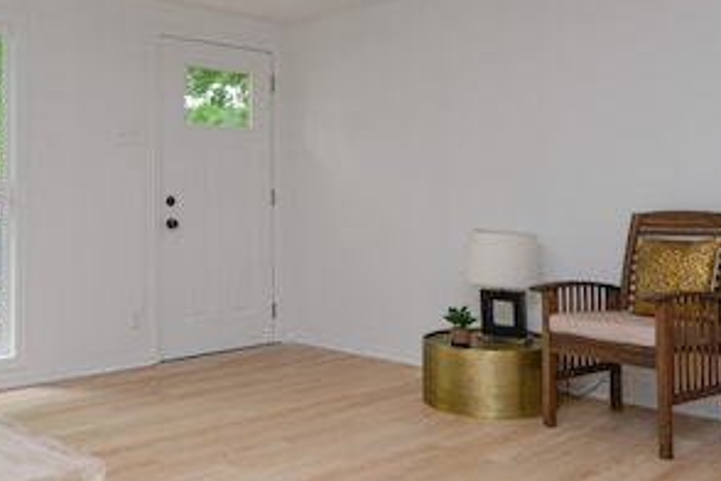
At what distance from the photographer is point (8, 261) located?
4081 mm

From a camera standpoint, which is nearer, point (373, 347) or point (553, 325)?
point (553, 325)

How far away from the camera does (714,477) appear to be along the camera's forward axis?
9.84 ft

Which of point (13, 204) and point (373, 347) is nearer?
point (13, 204)

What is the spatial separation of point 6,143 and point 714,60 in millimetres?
3573

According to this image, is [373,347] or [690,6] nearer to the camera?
[690,6]

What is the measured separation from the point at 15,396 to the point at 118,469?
1360 millimetres

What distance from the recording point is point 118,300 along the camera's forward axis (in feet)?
15.0

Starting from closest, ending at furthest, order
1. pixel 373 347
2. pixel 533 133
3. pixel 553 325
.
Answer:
pixel 553 325
pixel 533 133
pixel 373 347

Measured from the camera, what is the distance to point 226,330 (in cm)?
520

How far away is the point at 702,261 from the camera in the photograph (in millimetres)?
3461

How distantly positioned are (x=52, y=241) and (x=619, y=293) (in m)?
2.98

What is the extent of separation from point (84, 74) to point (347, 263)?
207 cm

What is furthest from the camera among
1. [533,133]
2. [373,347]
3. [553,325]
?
[373,347]

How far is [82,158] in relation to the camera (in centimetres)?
434

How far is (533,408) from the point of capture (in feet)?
12.1

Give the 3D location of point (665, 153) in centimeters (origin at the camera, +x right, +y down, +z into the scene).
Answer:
(143, -42, 382)

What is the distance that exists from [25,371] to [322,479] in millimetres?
2119

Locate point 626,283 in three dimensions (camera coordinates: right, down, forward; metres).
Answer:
(1.20, 0.18, 3.72)

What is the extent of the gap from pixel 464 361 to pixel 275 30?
2.85 metres

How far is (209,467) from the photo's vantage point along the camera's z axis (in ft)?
9.62

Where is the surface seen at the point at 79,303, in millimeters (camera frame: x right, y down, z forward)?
(-1628, 358, 4371)

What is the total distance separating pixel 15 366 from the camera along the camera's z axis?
161 inches
